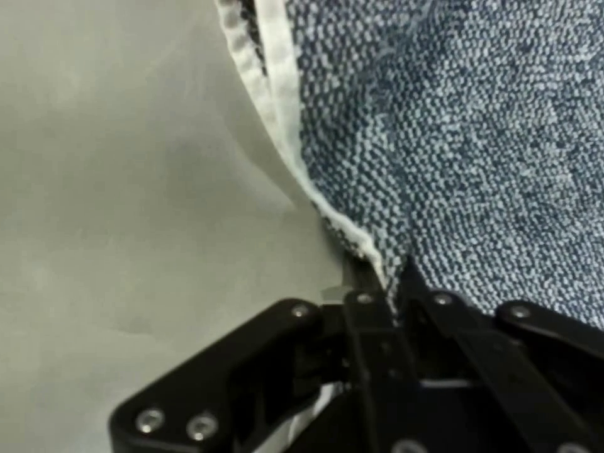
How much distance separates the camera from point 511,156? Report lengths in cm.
18cm

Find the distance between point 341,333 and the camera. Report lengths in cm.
12cm

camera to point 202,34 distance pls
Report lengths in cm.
14cm

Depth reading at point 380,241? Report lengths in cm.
16cm

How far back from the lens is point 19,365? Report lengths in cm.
14cm

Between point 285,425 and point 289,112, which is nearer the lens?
point 285,425

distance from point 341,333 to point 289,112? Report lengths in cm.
7cm

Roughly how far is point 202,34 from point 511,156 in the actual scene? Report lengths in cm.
12cm

